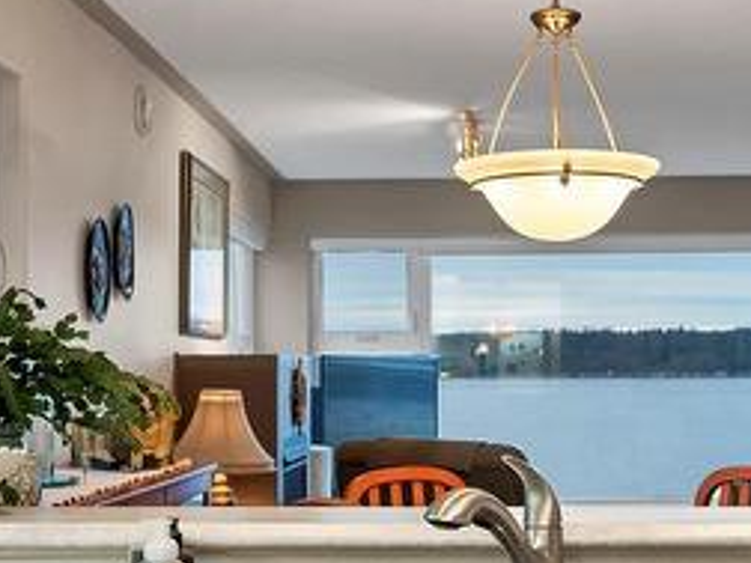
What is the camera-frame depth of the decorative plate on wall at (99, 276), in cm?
473.0
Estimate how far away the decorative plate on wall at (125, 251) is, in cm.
507.0
